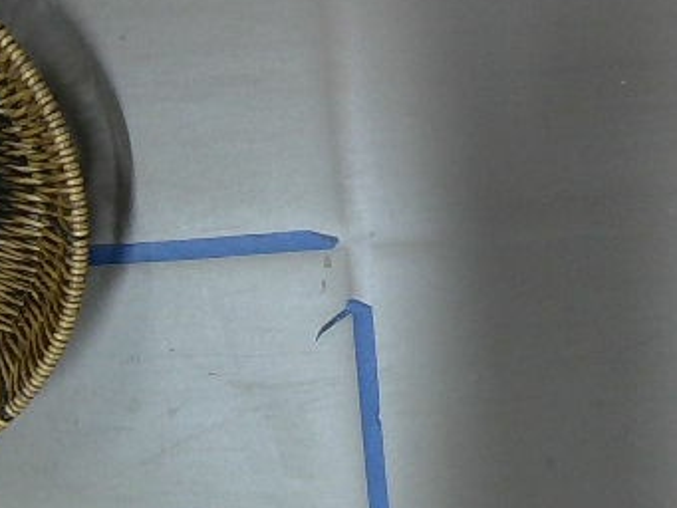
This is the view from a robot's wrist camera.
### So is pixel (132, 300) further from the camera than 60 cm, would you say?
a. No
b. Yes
a.

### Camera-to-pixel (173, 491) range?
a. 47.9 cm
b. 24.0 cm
a.

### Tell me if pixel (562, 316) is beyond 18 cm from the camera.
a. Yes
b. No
a.

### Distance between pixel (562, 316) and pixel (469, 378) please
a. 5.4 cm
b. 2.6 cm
a.

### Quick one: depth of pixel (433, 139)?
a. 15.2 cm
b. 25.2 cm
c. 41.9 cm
c.

